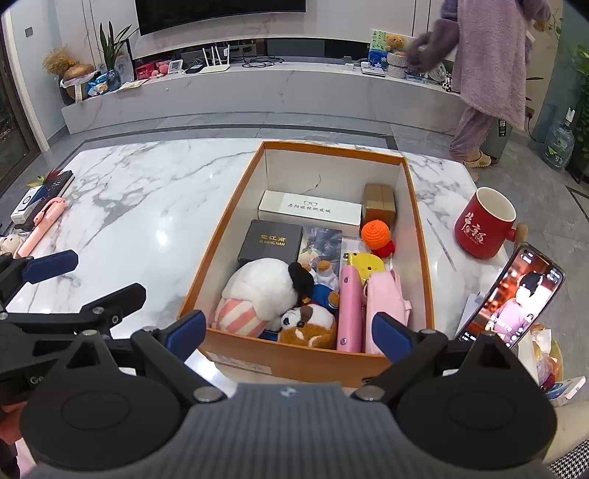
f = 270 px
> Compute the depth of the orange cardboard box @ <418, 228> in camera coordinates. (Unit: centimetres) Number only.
27.4
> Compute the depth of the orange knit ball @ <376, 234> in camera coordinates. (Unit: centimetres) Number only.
35.4
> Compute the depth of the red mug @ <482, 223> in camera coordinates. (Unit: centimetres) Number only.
33.5
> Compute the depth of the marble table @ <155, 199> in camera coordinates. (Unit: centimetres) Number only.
48.3
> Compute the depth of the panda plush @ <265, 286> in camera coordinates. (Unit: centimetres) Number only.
27.5
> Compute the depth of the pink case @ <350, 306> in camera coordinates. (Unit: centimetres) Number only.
25.6
